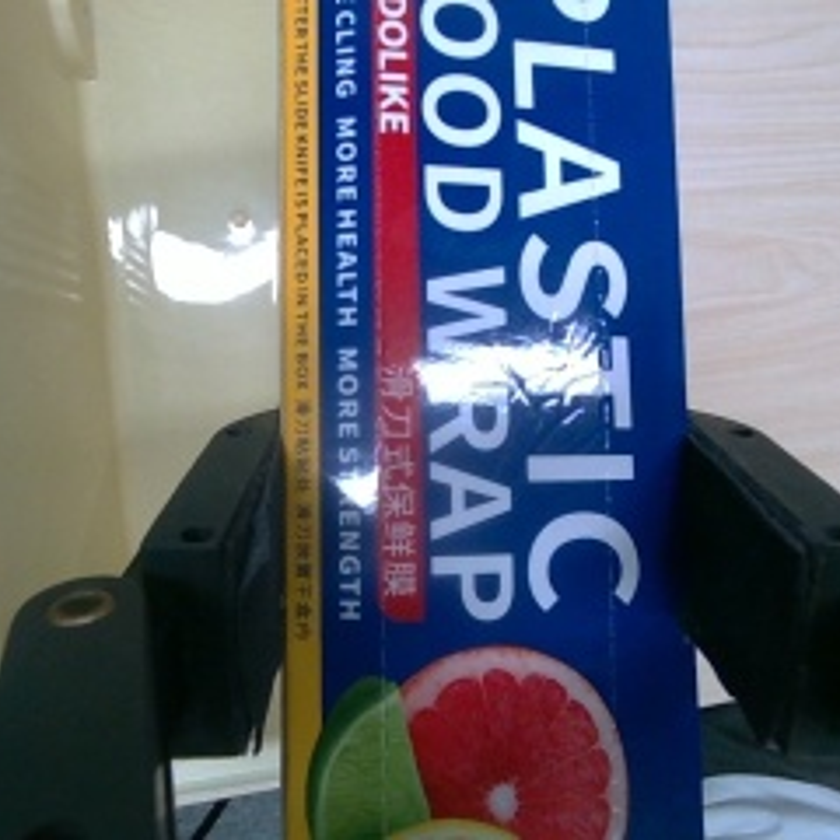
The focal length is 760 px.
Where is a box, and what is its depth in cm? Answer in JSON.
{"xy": [491, 656], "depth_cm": 8.8}
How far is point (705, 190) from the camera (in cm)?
41.3
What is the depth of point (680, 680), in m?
0.092
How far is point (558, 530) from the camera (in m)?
0.092
